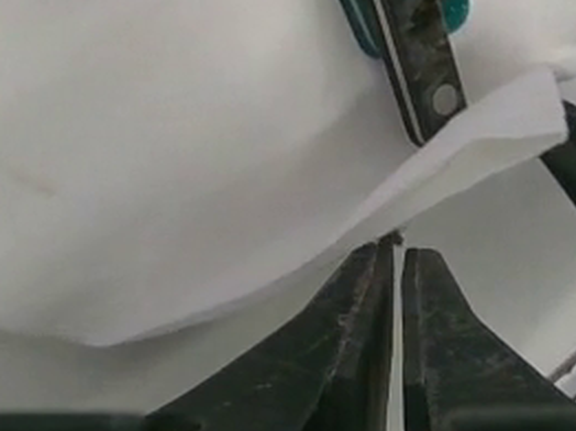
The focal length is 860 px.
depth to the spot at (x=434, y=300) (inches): 4.4
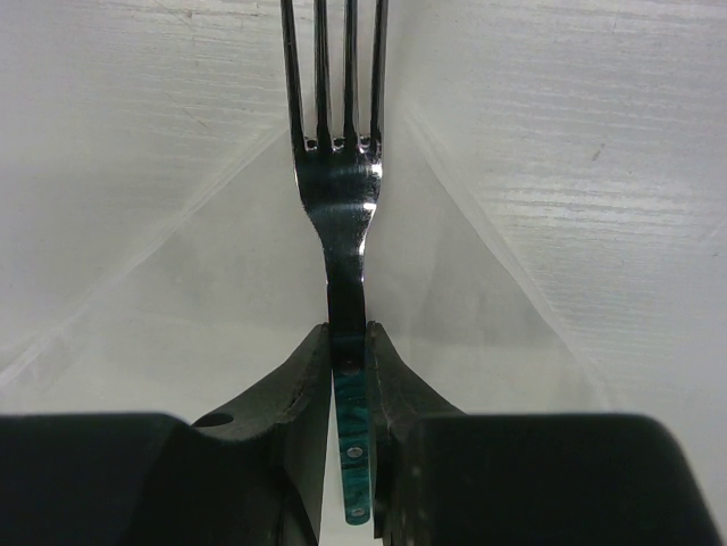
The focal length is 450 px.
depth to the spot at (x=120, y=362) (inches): 7.0
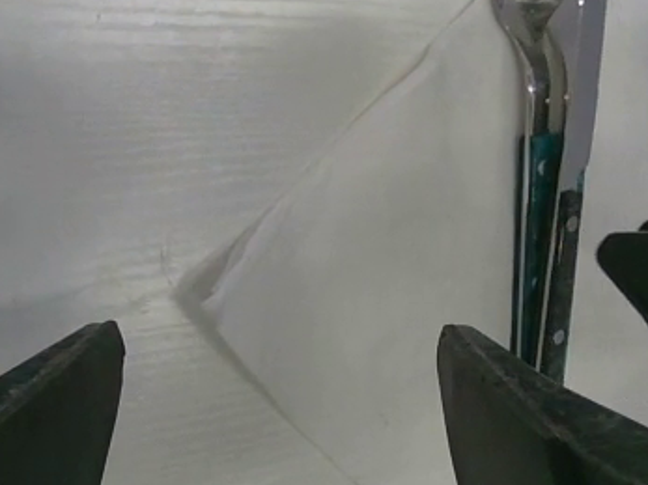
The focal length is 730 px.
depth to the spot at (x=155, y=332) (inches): 8.4
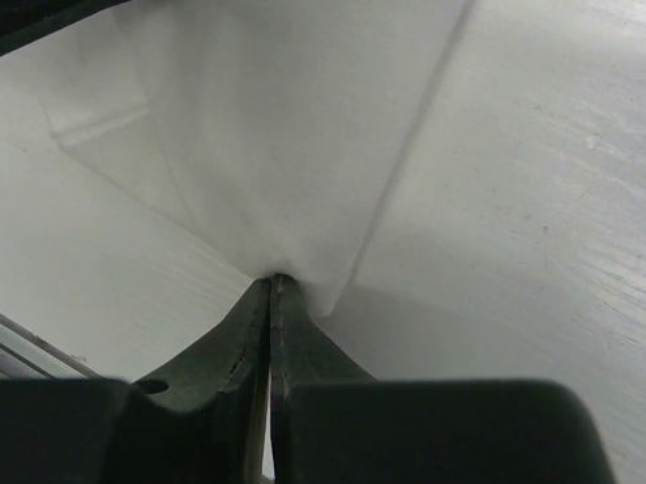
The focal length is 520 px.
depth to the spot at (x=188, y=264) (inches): 6.4
